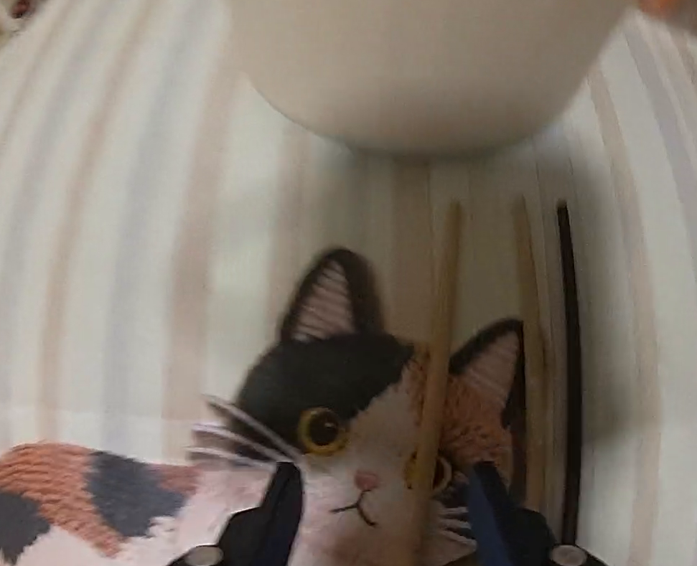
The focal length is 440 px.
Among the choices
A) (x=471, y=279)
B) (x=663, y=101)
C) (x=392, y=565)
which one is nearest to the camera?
(x=392, y=565)

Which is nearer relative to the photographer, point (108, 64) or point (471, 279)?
point (471, 279)

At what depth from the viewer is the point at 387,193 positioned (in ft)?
0.536

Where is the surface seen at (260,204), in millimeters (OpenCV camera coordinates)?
(-33, -31, 164)

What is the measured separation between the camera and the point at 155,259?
160 mm

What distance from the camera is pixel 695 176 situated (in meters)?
0.167

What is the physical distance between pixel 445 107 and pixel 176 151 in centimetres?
11.1

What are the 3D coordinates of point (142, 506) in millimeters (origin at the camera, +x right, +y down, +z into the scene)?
(-78, 78, 134)

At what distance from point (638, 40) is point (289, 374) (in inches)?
10.61

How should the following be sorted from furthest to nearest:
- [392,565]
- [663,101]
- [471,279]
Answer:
[663,101], [471,279], [392,565]

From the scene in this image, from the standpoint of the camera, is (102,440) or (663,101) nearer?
(102,440)

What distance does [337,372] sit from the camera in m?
0.145

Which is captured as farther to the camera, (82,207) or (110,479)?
(82,207)

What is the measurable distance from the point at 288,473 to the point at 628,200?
173mm

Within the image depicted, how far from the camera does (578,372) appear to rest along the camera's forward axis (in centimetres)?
14.3

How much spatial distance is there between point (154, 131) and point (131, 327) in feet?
0.289

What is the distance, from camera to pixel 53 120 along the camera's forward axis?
185 millimetres

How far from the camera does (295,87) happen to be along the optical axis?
0.479 feet

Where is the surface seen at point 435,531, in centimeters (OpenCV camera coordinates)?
(2.9, 8.3, 12.9)

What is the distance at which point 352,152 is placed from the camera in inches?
6.64

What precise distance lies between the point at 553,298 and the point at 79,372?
0.609 ft

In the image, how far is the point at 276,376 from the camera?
146 millimetres

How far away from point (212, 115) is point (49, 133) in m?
0.098
